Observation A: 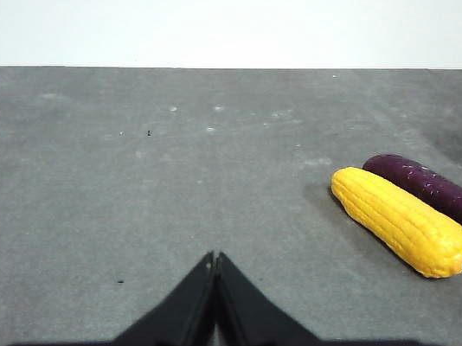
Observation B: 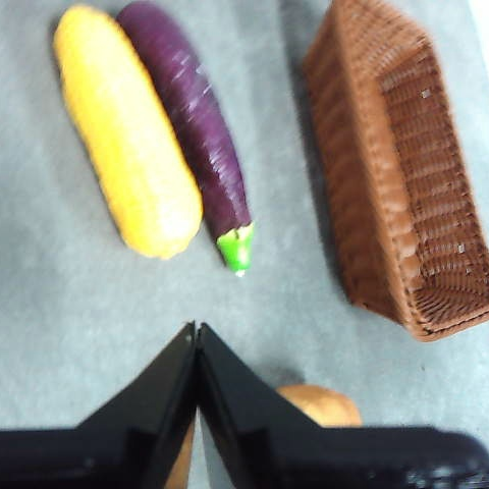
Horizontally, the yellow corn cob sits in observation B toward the left.
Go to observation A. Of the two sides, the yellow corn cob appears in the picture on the right.
